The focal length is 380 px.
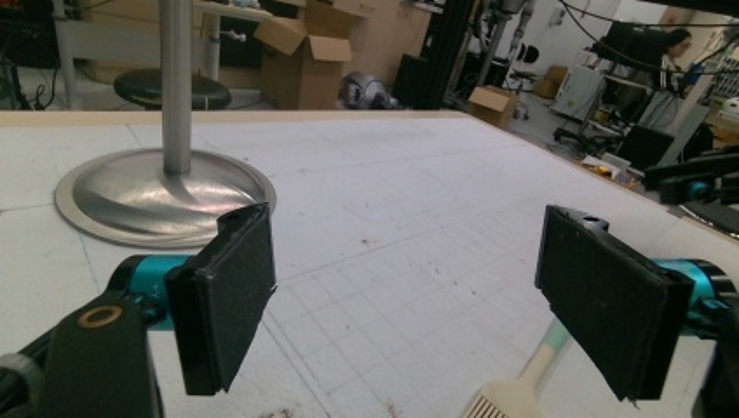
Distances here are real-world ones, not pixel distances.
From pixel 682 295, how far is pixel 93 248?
0.272 metres

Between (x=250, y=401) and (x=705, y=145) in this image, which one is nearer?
(x=250, y=401)

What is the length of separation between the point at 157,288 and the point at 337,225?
9.29 inches

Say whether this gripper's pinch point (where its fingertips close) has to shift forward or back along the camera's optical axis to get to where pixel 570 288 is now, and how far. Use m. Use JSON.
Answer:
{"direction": "back", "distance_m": 0.024}

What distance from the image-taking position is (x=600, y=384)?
0.228 m

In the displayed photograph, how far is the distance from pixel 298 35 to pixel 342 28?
426 mm

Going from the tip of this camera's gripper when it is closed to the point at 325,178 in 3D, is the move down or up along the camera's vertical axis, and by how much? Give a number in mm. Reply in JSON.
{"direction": "up", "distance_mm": 37}

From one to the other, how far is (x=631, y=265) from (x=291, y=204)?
274mm

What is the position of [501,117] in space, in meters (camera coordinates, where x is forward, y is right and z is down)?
(2.915, 1.014, -0.703)

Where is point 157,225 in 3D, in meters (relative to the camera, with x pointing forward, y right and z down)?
(0.249, -0.140, 0.011)

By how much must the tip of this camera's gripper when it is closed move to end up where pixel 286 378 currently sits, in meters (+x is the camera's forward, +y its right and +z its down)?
(0.069, -0.050, 0.075)

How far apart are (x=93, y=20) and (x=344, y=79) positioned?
4.733 feet

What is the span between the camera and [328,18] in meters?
2.468

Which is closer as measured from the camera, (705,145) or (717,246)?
(717,246)

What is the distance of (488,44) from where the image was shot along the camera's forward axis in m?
3.408

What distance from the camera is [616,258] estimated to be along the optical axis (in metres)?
0.073

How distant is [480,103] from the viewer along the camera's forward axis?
293.9 centimetres

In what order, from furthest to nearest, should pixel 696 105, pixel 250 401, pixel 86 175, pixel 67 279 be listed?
pixel 696 105, pixel 86 175, pixel 67 279, pixel 250 401

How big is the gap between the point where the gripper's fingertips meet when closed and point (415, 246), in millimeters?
199

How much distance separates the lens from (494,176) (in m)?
0.496

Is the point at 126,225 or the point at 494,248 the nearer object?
the point at 126,225

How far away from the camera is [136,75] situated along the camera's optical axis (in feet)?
3.643

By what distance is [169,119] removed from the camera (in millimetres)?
261

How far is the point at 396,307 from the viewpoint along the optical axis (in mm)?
243

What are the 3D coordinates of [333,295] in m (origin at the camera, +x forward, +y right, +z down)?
(0.239, -0.023, 0.055)

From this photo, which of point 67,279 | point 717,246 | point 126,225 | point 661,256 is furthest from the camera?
point 717,246

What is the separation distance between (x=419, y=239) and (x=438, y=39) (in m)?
1.379
